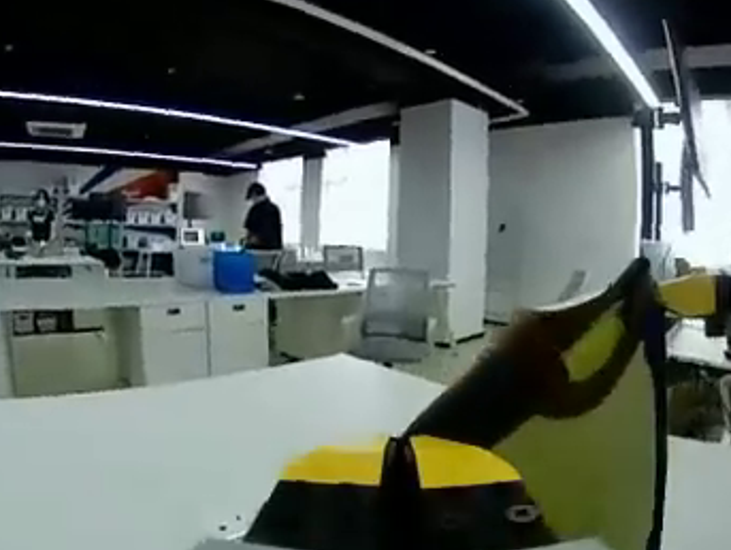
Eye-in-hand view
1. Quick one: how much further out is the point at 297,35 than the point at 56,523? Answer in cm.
Looks like 288 cm.
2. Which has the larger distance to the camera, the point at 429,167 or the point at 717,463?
It's the point at 429,167.
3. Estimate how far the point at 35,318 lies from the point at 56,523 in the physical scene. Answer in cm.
My estimate is 399 cm.
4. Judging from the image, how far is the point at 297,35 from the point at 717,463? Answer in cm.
Around 378 cm.
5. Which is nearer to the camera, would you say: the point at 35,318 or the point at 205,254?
The point at 205,254, by the look of it.
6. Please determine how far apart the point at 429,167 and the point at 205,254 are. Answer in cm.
Around 260 cm.
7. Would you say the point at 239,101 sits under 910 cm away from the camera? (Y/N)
Y
